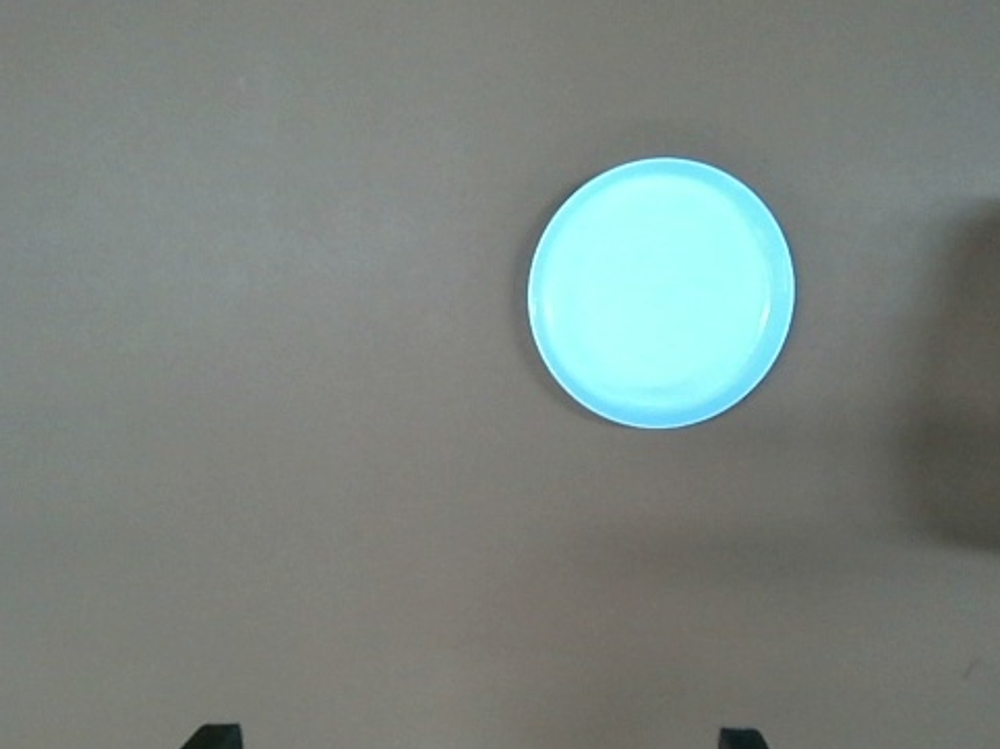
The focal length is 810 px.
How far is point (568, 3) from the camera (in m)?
0.541
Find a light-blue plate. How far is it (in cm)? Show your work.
Location: (663, 274)
Opposite edges: (661, 158), (661, 427)
Size in pixels = 427 - 158 = 269 px
True size ≈ 18.5 cm
Depth = focal length · true size / size in pixels = 810 · 18.5 / 269 = 55.7 cm
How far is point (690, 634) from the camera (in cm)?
62.7
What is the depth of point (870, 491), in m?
0.603
